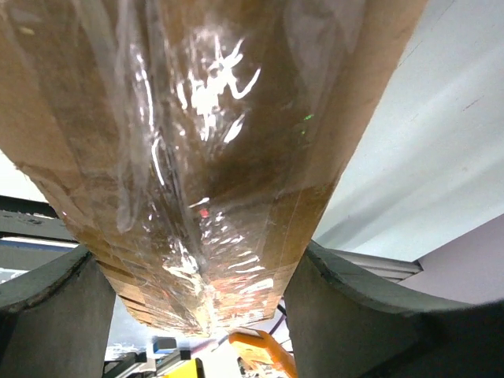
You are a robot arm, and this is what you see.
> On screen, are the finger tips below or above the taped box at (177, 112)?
The finger tips appear below the taped box at (177, 112) in the photo.
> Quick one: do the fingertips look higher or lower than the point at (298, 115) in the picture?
In the picture, the fingertips appear lower than the point at (298, 115).
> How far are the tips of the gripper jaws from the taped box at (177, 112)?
Around 101 mm to the taped box at (177, 112).
